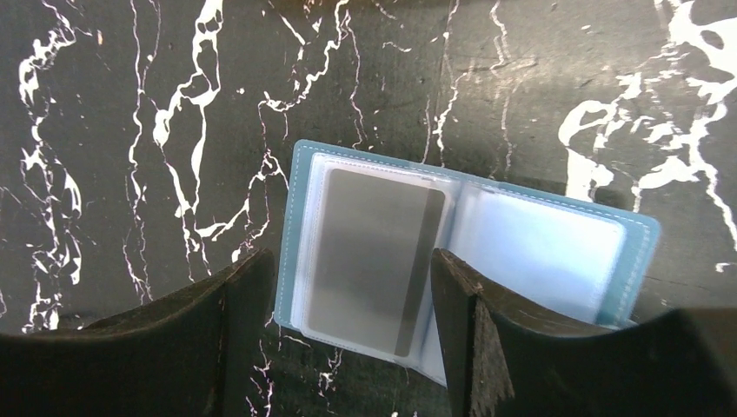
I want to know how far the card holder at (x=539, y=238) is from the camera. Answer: 14.9 centimetres
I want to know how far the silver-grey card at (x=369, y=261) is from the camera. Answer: 18.2 centimetres
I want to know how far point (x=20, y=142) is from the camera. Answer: 25.0 centimetres
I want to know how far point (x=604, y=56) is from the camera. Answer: 14.8 centimetres
